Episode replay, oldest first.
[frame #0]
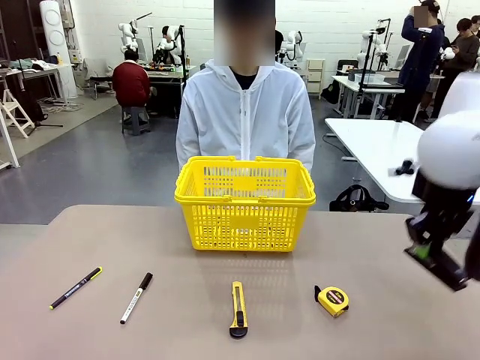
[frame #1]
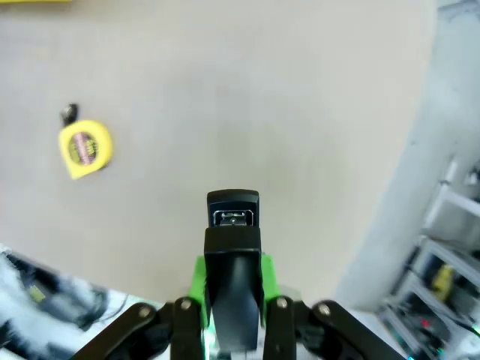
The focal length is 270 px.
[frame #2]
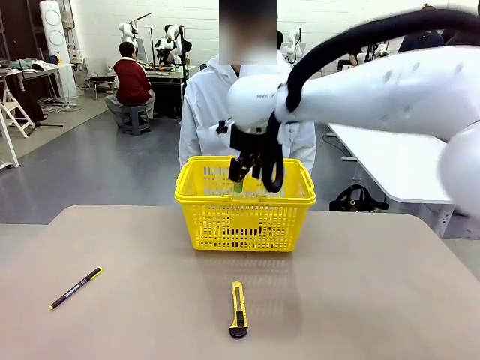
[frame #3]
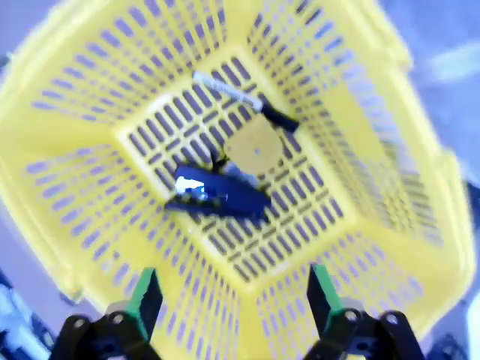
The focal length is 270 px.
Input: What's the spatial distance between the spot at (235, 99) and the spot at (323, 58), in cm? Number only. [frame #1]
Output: 10.5
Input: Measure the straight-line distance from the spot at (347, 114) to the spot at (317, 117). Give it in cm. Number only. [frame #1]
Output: 3.6
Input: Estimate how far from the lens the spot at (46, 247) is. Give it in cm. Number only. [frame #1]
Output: 33.8
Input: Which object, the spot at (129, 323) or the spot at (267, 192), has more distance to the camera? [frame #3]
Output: spot at (267, 192)
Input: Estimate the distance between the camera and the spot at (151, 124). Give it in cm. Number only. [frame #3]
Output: 26.5
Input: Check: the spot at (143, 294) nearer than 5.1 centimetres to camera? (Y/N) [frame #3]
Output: N
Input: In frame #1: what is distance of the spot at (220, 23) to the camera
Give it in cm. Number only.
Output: 24.7
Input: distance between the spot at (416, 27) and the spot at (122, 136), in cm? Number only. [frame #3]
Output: 37.5
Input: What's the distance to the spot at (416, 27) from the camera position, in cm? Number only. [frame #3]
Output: 24.4
